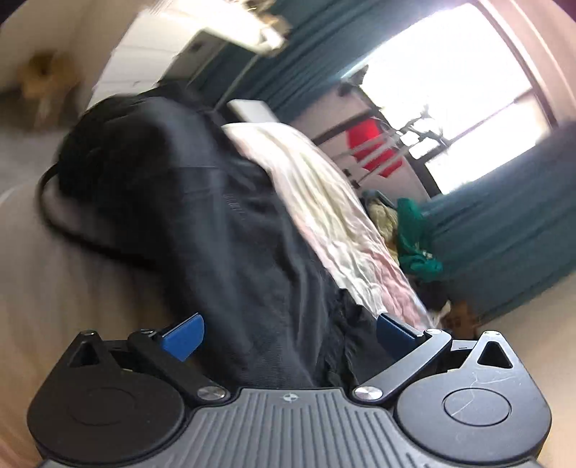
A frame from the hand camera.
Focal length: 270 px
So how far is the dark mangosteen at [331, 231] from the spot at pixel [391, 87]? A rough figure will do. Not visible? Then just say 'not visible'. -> not visible
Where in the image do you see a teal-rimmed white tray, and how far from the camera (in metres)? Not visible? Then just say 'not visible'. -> not visible
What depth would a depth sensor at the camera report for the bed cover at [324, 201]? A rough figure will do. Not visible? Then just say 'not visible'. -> Around 0.6 metres
